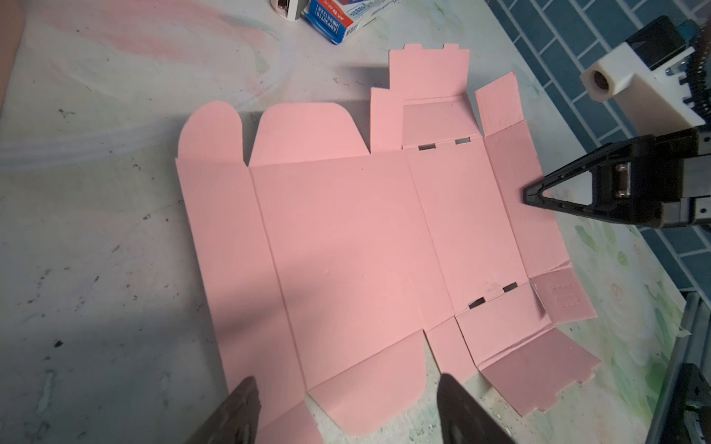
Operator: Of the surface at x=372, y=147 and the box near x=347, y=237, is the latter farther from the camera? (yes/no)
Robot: No.
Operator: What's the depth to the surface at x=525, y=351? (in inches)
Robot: Close to 9.1 in.
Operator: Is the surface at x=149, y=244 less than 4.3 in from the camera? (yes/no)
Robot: No.
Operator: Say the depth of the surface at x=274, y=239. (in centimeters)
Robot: About 17.0 cm.
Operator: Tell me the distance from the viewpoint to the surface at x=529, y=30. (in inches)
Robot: The surface at x=529, y=30 sits about 22.4 in away.
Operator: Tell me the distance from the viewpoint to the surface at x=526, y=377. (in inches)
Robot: Its depth is about 8.1 in.
